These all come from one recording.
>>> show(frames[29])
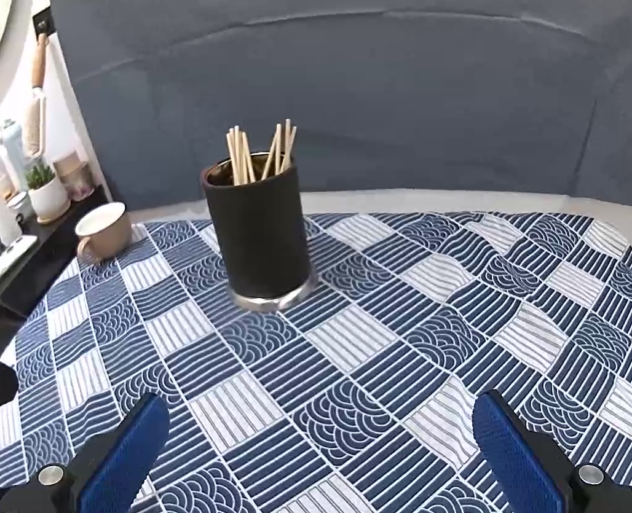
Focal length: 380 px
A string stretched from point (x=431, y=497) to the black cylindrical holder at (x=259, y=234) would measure 305mm.
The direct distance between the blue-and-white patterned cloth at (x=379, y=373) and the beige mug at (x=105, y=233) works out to 481mm.
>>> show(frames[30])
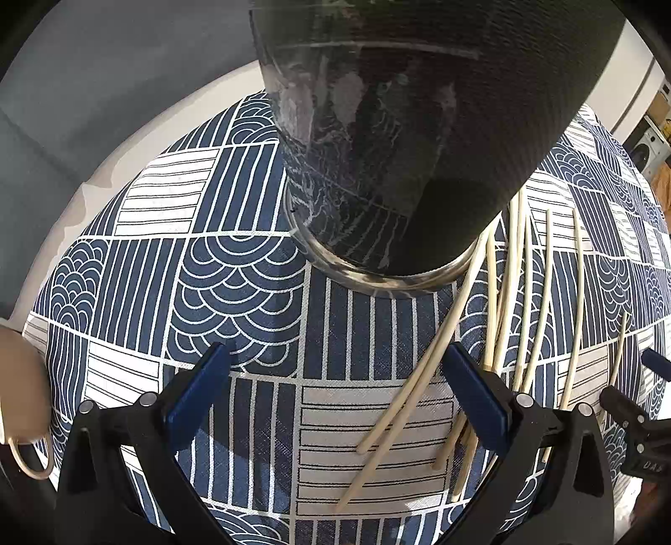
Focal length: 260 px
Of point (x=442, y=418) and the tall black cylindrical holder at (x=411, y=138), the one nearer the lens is the tall black cylindrical holder at (x=411, y=138).
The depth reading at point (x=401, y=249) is 91mm.
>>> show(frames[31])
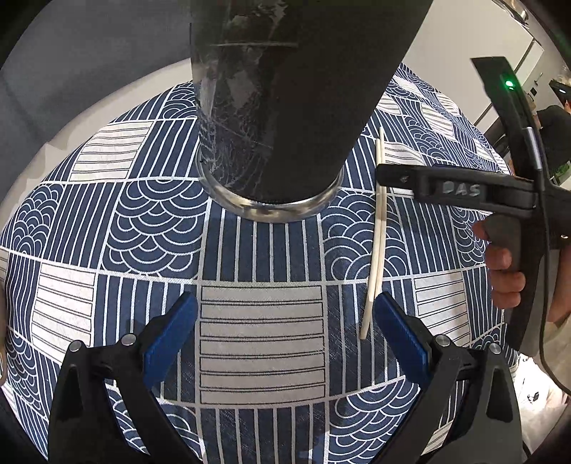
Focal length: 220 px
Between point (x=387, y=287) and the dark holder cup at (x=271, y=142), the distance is 121mm.
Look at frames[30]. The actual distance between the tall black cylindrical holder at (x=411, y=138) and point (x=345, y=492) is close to 137mm.
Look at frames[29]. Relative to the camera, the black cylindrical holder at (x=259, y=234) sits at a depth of 400mm.
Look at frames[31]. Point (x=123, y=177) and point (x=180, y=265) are 92mm apart.
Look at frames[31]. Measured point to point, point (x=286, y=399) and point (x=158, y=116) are 255mm apart.
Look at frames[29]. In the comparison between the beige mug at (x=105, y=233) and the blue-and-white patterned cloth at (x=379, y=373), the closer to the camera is the blue-and-white patterned cloth.
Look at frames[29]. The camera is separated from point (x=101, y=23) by 503mm.
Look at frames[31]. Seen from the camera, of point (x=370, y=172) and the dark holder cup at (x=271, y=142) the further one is point (x=370, y=172).
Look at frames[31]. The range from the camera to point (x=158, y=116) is 169mm.
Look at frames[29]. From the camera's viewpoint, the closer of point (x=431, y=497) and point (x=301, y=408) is point (x=431, y=497).
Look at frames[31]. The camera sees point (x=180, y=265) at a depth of 120mm.
